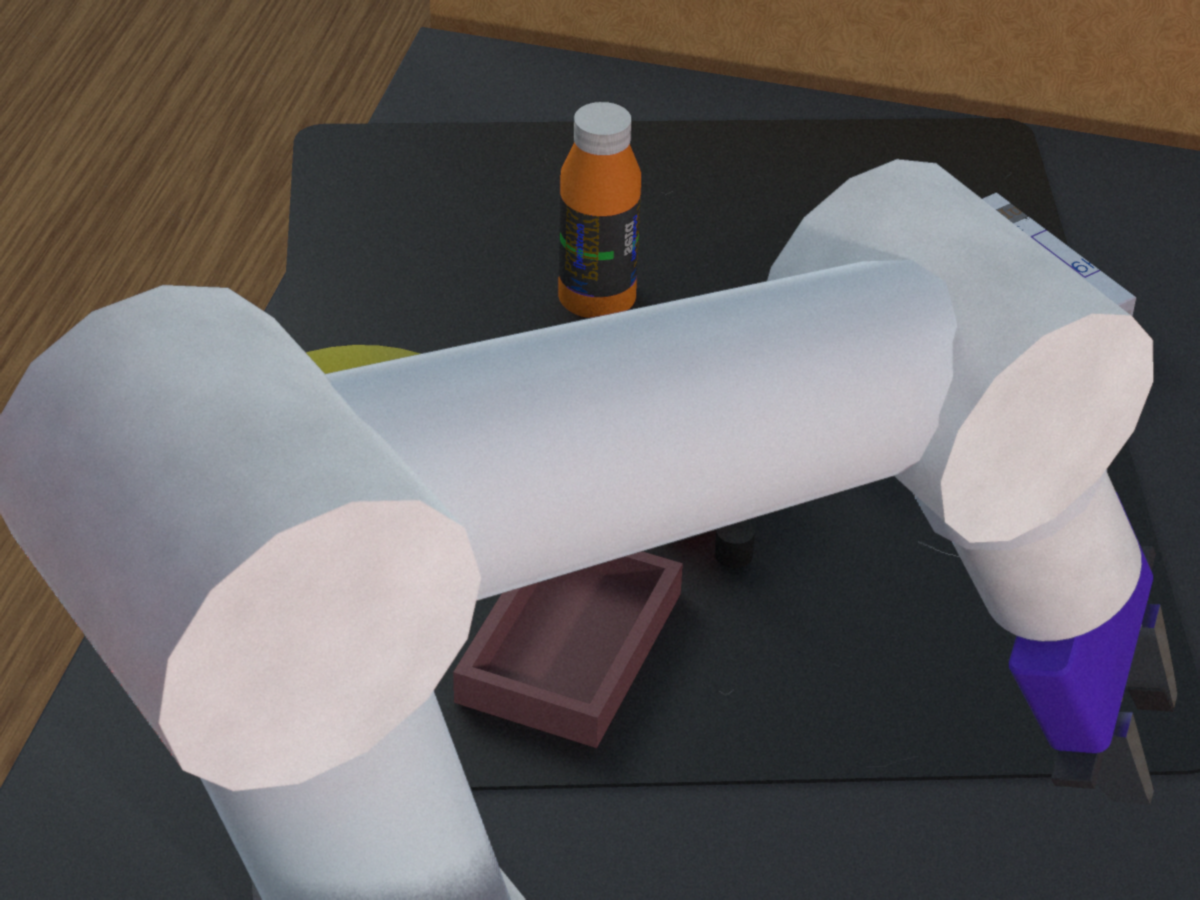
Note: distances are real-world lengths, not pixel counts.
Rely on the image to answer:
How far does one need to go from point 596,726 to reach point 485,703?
0.184 feet

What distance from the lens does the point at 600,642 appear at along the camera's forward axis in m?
1.269

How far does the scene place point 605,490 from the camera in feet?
2.465

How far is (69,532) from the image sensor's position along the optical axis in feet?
2.212

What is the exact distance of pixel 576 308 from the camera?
1457mm

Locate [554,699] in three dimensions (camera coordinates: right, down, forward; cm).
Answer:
(-2.1, 11.5, 121.6)

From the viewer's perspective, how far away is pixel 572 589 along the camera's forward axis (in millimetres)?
1295

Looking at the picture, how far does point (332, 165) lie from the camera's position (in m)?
1.558

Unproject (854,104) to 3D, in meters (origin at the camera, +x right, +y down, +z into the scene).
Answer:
(0.156, -0.212, 1.624)

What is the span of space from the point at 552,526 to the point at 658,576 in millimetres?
552

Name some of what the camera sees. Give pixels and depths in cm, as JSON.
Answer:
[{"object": "bottle", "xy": [599, 214], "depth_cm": 141.0}]

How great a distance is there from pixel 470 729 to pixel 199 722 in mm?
573

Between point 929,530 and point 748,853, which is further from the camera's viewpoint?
point 929,530

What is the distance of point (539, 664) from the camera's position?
125.7 centimetres

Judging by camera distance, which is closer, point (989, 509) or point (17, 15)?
point (989, 509)

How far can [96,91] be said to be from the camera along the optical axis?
3126 mm

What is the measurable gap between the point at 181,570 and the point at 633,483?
162 millimetres

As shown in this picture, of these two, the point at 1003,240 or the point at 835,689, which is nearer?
the point at 1003,240
